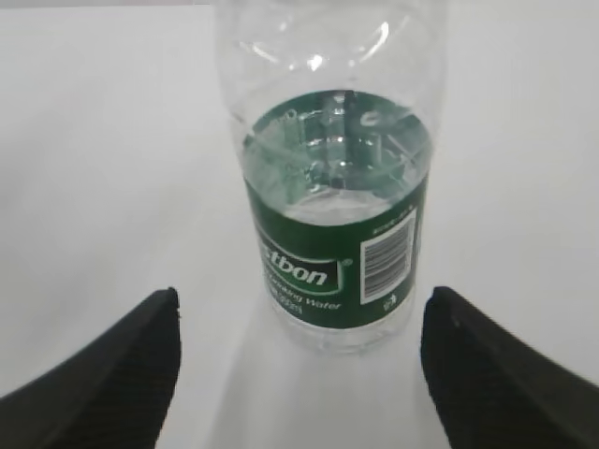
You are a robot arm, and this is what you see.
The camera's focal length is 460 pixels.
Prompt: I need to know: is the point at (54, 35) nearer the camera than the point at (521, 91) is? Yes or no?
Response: no

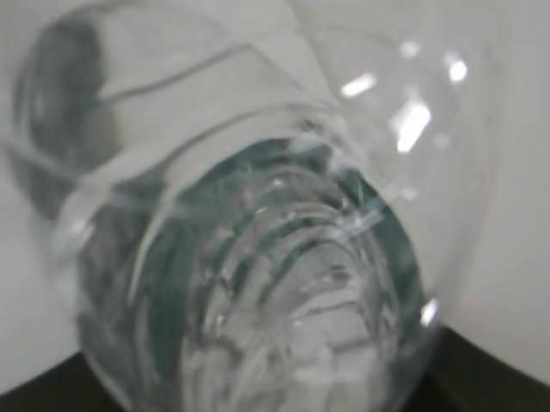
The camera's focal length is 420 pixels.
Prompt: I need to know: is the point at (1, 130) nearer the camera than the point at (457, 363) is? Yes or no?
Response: no

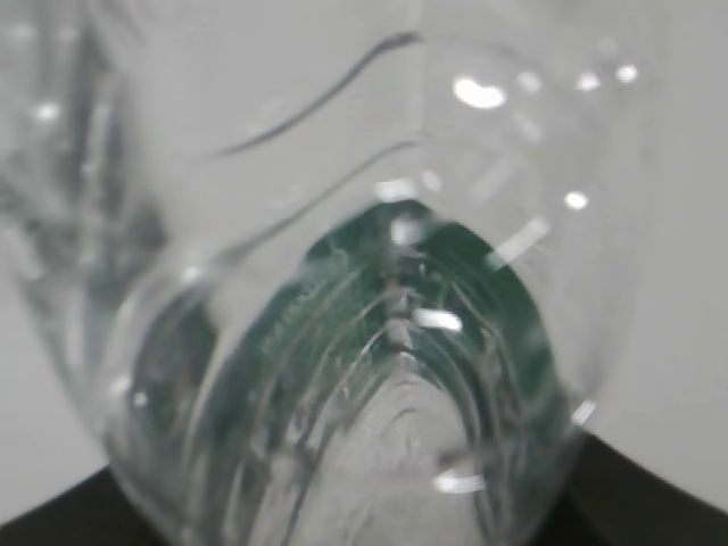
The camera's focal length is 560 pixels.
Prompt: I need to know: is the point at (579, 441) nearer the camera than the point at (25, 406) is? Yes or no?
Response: yes

